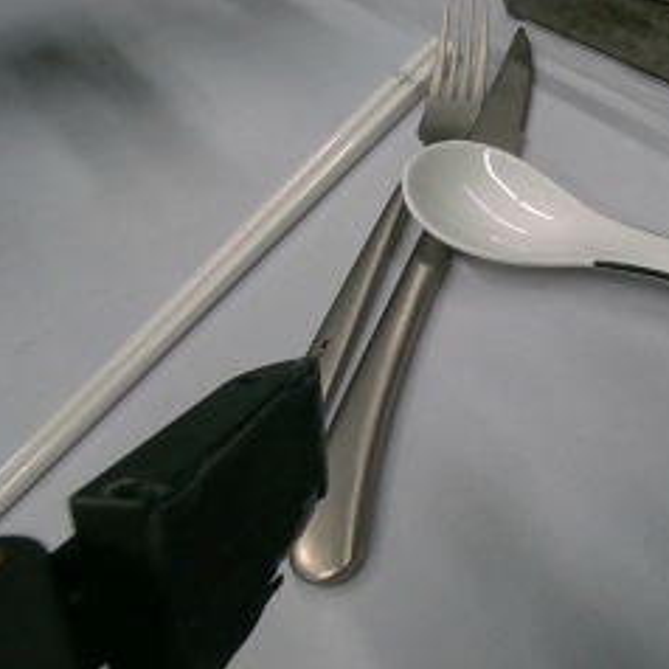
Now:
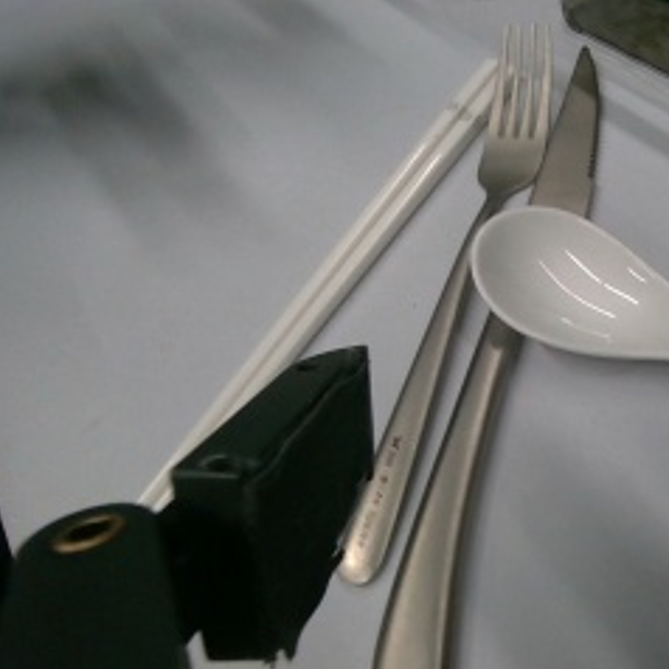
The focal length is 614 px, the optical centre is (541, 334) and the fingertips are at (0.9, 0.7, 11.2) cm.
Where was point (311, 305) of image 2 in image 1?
[249, 238]
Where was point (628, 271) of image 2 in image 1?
[547, 195]
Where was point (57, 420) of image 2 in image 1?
out of view
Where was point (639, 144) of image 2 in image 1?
[567, 106]
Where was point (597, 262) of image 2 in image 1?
[519, 188]
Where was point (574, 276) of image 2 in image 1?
[498, 201]
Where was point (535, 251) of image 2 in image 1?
[462, 178]
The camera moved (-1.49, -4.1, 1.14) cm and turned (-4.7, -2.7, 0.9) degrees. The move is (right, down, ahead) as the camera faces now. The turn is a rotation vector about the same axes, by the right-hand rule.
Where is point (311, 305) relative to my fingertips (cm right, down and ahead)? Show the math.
Same point in image 1: (249, 238)
Lens distortion: small
Corrected for the turn = (249, 238) rotated by (4.7, 2.7, -0.9) degrees = (278, 193)
Disparity in y = 193 - 305 = -112 px
Pixels from centre = 193 - 334 = -141 px
Depth = (focal length · move down - pixels from centre · move ahead) / disparity = (614 · (-4.1) - (-141) · 1.14) / (-112) = (-2517.4 - (-160.74)) / (-112) = -2356.66 / (-112) = 21.0 cm
Right of the camera = (x - centre x) · depth / focal length = (311 - 541) · 21.0 / 614 = -7.9 cm
Down from the camera = (y - centre y) · depth / focal length = (305 - 334) · 21.0 / 614 = -1.0 cm
Offset = (right, down, depth) - fingertips = (-7.9, -1.0, 21.0) - (0.9, 0.7, 11.2) = (-8.8, -1.7, 9.8) cm
If I closed now, would that point be between the fingertips? no
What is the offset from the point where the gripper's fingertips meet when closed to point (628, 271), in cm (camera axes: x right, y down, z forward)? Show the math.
Same point in image 1: (547, 195)
Lens distortion: small
Corrected for the turn = (547, 195) rotated by (4.7, 2.7, -0.9) degrees = (574, 140)
Disparity in y = 140 - 271 = -131 px
Pixels from centre = 140 - 334 = -194 px
Depth = (focal length · move down - pixels from centre · move ahead) / disparity = (614 · (-4.1) - (-194) · 1.14) / (-131) = (-2517.4 - (-221.16)) / (-131) = -2296.24 / (-131) = 17.5 cm
Right of the camera = (x - centre x) · depth / focal length = (628 - 541) · 17.5 / 614 = 2.5 cm
Down from the camera = (y - centre y) · depth / focal length = (271 - 334) · 17.5 / 614 = -1.8 cm
Offset = (right, down, depth) - fingertips = (2.5, -1.8, 17.5) - (0.9, 0.7, 11.2) = (1.6, -2.5, 6.3) cm
If I closed now, would that point be between the fingertips? no
